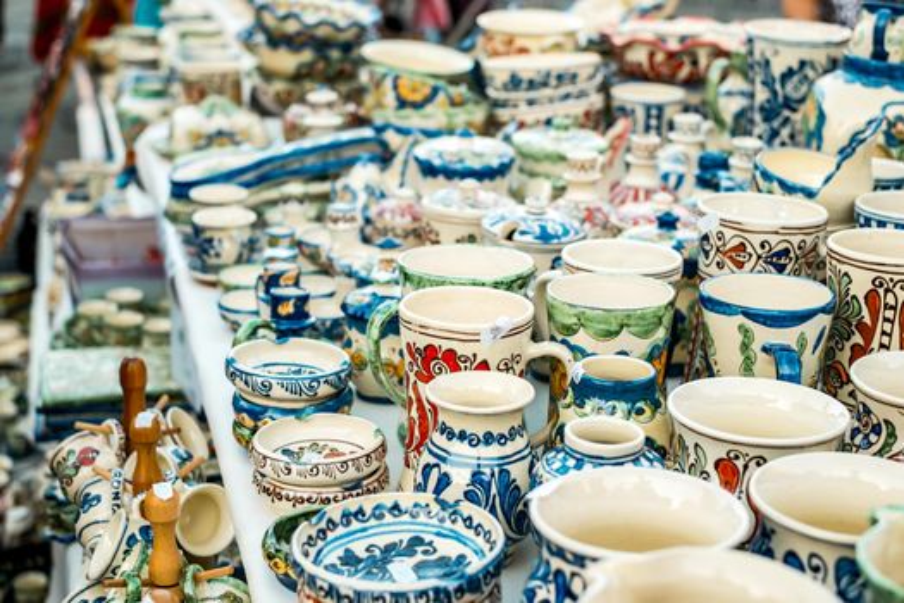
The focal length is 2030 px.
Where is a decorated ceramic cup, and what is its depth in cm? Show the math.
Pixel: (749, 426)
Edges: (675, 435), (849, 416)
Size in the image = sqrt((849 - 675)**2 + (435 - 416)**2) = 175 px
Physical size ~ 10.7 cm
Depth = focal length * physical size / size in the image = 2030 * 10.7 / 175 = 124.1 cm
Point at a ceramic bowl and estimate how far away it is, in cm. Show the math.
Pixel: (317, 450)
Edges: (250, 453), (384, 447)
Size in the image = sqrt((384 - 250)**2 + (453 - 447)**2) = 134 px
Physical size ~ 9.3 cm
Depth = focal length * physical size / size in the image = 2030 * 9.3 / 134 = 140.9 cm
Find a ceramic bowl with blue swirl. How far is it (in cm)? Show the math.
Pixel: (288, 371)
Edges: (226, 369), (350, 371)
Size in the image = sqrt((350 - 226)**2 + (371 - 369)**2) = 124 px
Physical size ~ 9.1 cm
Depth = focal length * physical size / size in the image = 2030 * 9.1 / 124 = 149.0 cm
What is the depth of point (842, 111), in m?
1.606
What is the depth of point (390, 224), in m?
1.727
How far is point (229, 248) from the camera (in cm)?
185.7
